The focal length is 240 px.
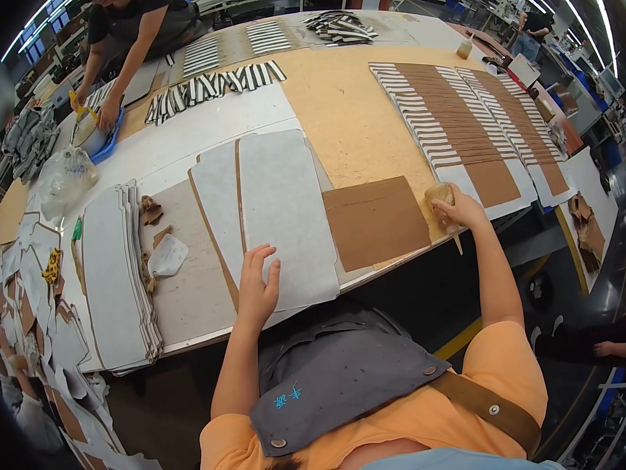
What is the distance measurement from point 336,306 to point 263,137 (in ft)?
1.525

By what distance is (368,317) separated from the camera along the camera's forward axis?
519 millimetres

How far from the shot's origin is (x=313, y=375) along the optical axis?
260 mm

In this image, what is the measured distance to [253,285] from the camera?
35.5 cm

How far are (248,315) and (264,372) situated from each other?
0.194 meters

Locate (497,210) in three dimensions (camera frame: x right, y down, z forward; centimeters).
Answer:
(49.3, -6.3, 50.8)

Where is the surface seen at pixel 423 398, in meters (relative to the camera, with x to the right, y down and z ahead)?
(0.112, 0.175, 0.192)

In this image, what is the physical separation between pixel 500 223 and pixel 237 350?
5.400 ft

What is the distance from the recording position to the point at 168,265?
45.2cm

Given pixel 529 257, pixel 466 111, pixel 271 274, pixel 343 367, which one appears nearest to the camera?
pixel 343 367

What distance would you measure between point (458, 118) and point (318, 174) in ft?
1.682

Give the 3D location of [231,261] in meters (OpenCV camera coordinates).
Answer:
(-0.166, 0.055, 0.468)

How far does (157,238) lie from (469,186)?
780mm

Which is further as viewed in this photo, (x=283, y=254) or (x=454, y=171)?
(x=454, y=171)

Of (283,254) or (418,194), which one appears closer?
(283,254)

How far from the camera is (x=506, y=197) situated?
522 mm

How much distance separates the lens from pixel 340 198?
1.694 feet

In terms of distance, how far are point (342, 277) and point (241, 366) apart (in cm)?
25.2

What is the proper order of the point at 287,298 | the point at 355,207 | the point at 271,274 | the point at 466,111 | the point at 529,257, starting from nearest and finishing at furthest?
1. the point at 271,274
2. the point at 287,298
3. the point at 355,207
4. the point at 466,111
5. the point at 529,257

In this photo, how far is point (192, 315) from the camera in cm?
43.1

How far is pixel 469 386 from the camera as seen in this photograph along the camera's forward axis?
170 mm

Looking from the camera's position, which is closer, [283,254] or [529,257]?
[283,254]

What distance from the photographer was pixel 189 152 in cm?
55.4
